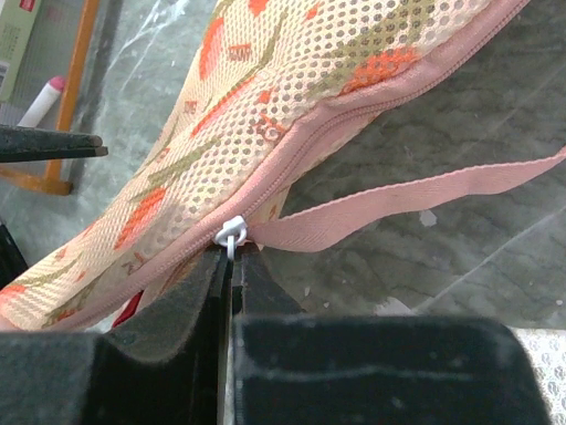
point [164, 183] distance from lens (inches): 5.6
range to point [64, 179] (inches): 15.7
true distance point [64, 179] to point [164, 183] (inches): 11.7
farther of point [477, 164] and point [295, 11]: point [477, 164]
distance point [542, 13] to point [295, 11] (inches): 4.2
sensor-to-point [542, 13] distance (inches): 7.3
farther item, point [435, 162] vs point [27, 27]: point [27, 27]
